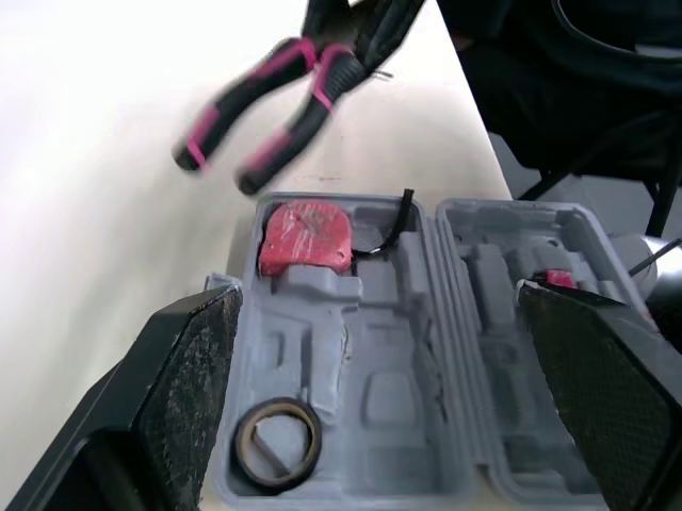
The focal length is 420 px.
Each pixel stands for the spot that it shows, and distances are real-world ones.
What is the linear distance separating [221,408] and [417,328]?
174mm

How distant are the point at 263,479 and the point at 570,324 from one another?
0.160 m

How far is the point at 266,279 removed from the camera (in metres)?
0.266

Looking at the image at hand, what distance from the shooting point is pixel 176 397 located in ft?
0.215

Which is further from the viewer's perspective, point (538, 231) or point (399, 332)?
point (538, 231)

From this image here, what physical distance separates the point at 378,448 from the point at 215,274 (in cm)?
13.4

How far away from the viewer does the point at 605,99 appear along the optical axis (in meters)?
0.830

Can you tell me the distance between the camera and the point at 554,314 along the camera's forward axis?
0.086 metres

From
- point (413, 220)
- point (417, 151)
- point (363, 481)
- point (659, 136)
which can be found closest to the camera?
point (363, 481)

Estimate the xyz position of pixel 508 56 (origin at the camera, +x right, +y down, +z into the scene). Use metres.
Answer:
(0.333, -0.397, 0.847)

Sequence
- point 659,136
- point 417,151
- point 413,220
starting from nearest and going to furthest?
point 413,220, point 417,151, point 659,136

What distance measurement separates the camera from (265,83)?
21.3 cm

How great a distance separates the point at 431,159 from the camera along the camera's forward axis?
0.367 m

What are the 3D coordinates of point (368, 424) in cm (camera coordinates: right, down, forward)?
(1.2, 8.6, 21.2)

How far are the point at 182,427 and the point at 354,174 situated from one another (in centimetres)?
29.9

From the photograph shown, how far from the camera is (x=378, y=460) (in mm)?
201

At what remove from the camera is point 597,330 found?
73 millimetres

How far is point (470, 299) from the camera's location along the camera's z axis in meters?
0.254

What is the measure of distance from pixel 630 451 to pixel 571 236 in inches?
10.48

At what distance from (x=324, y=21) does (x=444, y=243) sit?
15.2 centimetres

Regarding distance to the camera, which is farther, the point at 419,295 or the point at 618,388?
the point at 419,295

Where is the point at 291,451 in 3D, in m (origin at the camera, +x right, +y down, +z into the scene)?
(-0.025, 0.095, 0.201)

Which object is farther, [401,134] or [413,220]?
[401,134]
